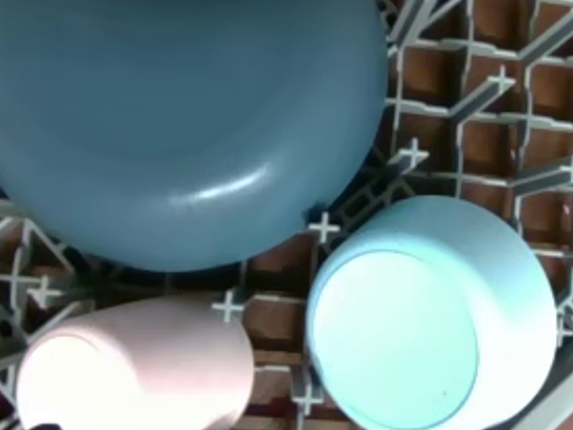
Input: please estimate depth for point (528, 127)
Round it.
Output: 37 centimetres
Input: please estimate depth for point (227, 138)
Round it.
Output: 28 centimetres
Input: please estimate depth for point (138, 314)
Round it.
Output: 30 centimetres
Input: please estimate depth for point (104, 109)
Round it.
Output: 29 centimetres
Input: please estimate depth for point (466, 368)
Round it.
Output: 27 centimetres
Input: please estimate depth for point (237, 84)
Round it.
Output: 28 centimetres
